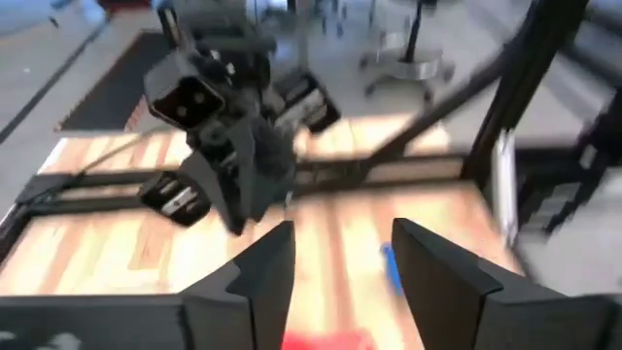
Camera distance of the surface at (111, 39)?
around 264.8 centimeters
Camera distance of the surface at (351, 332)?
around 37.2 centimeters
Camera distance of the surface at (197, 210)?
around 29.0 centimeters
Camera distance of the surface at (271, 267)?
around 7.1 centimeters
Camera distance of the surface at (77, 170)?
around 54.3 centimeters
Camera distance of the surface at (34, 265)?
around 44.4 centimeters
